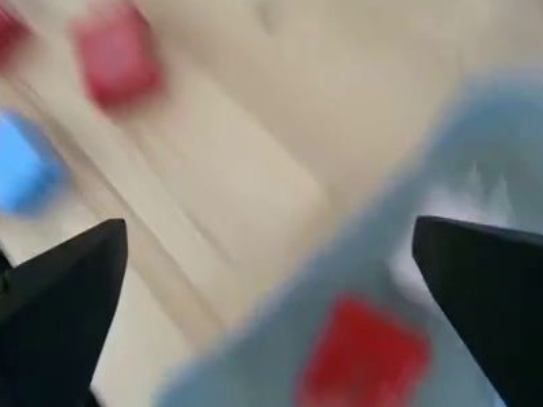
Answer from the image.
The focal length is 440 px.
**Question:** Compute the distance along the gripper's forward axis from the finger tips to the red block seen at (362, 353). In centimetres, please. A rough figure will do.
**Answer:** 6

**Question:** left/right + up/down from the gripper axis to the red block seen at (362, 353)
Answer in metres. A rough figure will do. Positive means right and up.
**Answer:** (0.05, -0.10)

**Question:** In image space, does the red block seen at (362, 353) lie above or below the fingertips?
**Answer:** below

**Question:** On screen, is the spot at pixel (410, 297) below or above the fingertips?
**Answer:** below

